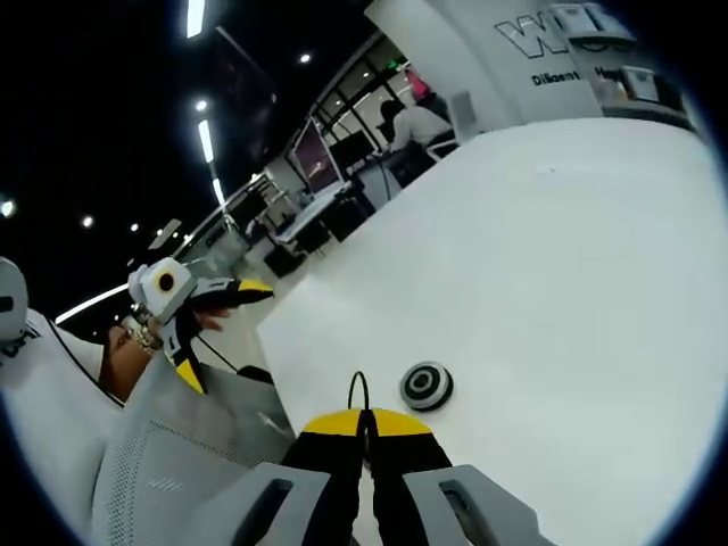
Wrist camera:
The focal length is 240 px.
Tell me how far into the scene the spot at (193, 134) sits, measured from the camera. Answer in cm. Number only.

207

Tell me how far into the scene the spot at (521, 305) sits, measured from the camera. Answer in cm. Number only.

20

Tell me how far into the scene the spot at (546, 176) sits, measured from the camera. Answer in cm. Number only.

32

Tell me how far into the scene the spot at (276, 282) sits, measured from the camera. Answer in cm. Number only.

355

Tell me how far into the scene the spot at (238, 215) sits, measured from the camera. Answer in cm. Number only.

290

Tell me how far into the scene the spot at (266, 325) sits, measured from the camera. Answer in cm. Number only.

52

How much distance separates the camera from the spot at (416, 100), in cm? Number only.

176

